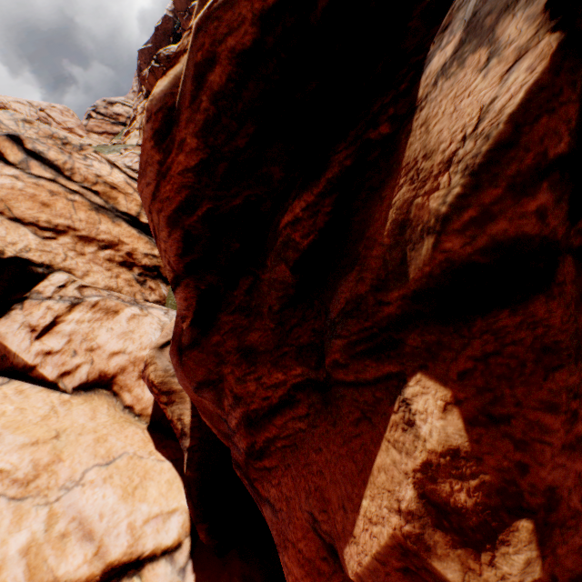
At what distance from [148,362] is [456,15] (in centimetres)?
1086

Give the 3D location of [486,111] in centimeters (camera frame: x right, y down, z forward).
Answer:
(124, -113, 184)

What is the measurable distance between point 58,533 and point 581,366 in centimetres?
1056

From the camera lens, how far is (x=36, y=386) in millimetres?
11594

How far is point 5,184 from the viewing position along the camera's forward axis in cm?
1505

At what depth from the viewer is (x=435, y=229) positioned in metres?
2.07

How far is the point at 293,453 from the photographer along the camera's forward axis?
400cm

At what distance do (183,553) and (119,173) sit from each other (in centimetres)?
2455

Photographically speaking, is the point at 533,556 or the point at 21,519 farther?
the point at 21,519

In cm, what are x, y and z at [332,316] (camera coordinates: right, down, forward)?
(47, 29, 327)

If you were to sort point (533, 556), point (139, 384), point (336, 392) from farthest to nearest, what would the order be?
point (139, 384)
point (336, 392)
point (533, 556)

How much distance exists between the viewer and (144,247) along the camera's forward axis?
19656 millimetres

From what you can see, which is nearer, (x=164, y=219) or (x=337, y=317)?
(x=337, y=317)

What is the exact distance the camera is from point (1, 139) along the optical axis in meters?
16.1

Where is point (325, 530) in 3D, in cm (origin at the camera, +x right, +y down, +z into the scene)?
(38, 265, 322)

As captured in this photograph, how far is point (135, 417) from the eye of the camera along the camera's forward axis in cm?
1096

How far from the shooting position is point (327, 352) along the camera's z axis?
3082 millimetres

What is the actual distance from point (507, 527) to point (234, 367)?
3.83 metres

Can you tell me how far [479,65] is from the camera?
1983 millimetres

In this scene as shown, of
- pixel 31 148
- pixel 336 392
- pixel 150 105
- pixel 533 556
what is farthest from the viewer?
pixel 31 148

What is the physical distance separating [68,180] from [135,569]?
2000 cm

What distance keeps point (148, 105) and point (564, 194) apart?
15.3ft

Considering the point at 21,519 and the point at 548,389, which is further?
the point at 21,519
